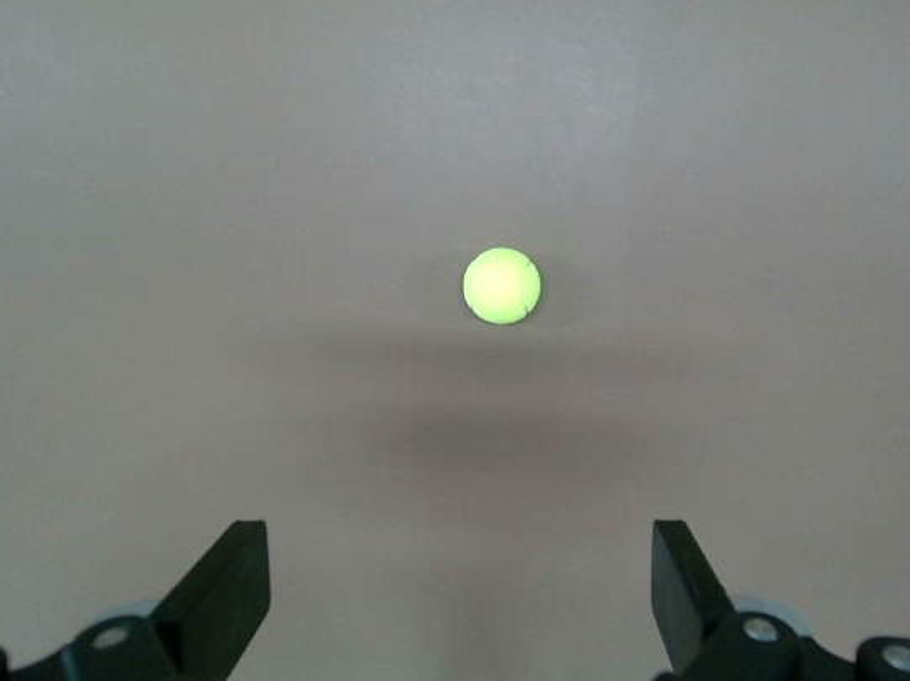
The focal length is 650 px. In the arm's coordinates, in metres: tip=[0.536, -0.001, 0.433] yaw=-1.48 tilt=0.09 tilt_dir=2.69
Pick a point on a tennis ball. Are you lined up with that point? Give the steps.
Tennis ball: at (503, 285)
Where the gripper would land: (512, 282)
Offset right in the image ≈ -0.007 m
Offset up in the image ≈ -0.001 m
Image right, in the arm's axes = (cos(yaw), sin(yaw)) = (cos(-1.48), sin(-1.48)) = (0.091, -0.996)
Image up, in the arm's axes = (-sin(yaw), cos(yaw)) = (0.996, 0.091)
Move = offset right × image right + offset up × image up = -0.007 × (0.091, -0.996) + (-0.001) × (0.996, 0.091) = (-0.002, 0.007) m
Target = tip + move = (0.536, -0.001) + (-0.002, 0.007) = (0.534, 0.006) m
Distance to move = √((-0.002)² + 0.007²) = 0.007 m
Lined up (within 0.02 m)? 0.007 < 0.02, so yes
